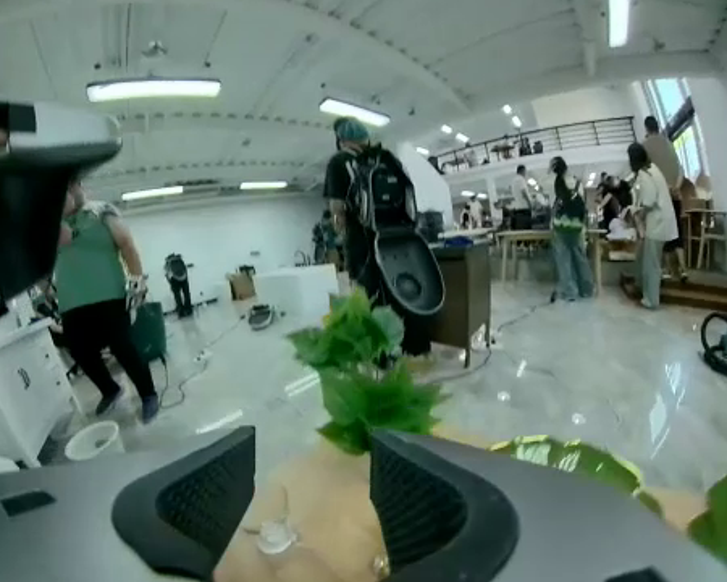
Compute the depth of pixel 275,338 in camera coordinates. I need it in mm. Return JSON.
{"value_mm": 2403}
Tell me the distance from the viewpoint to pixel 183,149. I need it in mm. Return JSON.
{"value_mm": 2898}
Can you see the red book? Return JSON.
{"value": false}
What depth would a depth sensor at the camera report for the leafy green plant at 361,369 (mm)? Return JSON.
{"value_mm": 333}
